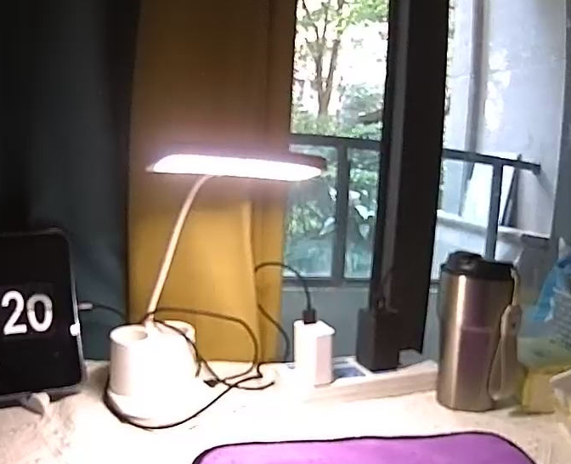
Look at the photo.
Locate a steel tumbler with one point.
(x=472, y=340)

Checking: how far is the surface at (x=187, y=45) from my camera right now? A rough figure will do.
about 20 inches

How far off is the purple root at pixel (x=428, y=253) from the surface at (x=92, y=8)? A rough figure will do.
not found

